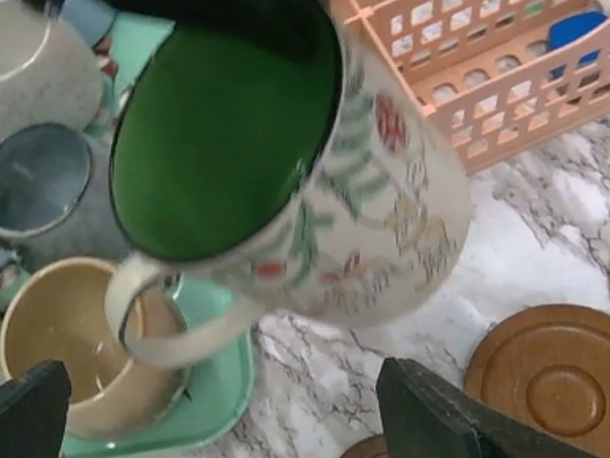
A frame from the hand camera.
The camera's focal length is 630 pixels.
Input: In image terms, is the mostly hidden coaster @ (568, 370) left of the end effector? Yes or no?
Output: no
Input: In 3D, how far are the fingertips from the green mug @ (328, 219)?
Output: 7.1 centimetres
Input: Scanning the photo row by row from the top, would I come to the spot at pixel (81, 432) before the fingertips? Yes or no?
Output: no
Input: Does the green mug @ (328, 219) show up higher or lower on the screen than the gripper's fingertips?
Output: higher
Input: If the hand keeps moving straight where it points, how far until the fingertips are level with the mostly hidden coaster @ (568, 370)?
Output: 10.5 centimetres
